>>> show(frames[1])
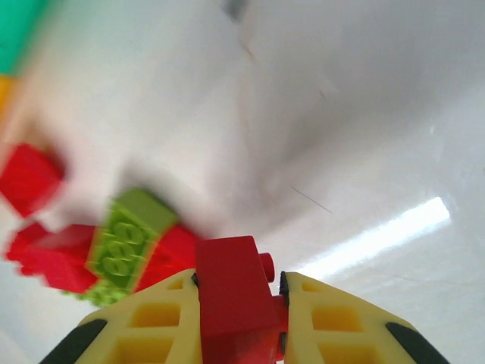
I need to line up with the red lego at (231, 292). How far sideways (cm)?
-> 0.4 centimetres to the left.
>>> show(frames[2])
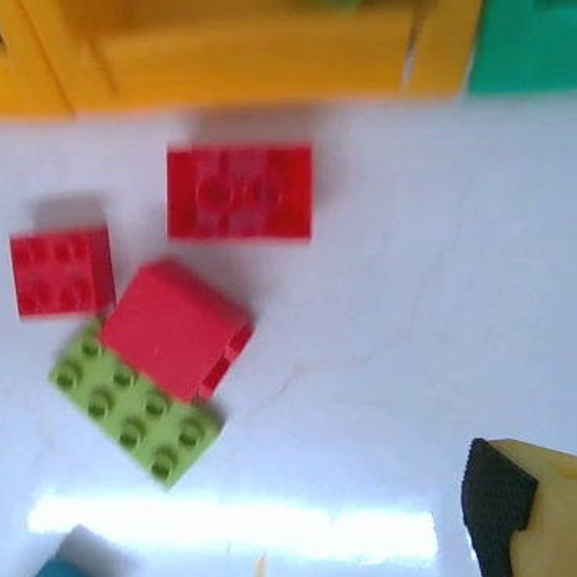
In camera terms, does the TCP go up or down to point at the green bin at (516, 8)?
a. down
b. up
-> b
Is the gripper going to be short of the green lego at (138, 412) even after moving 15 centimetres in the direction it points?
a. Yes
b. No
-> b
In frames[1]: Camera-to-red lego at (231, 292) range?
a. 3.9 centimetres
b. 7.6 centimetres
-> b
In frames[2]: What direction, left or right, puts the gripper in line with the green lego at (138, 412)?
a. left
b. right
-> a
